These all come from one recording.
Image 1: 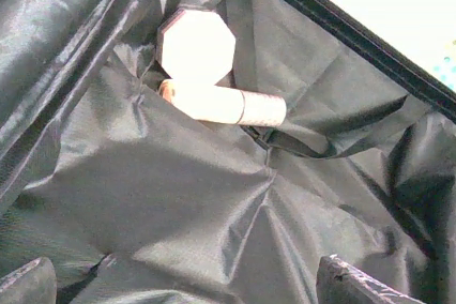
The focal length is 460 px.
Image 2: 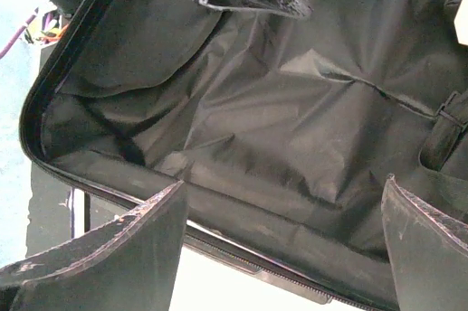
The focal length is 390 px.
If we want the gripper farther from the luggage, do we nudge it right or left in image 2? left
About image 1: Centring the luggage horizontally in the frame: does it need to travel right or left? right
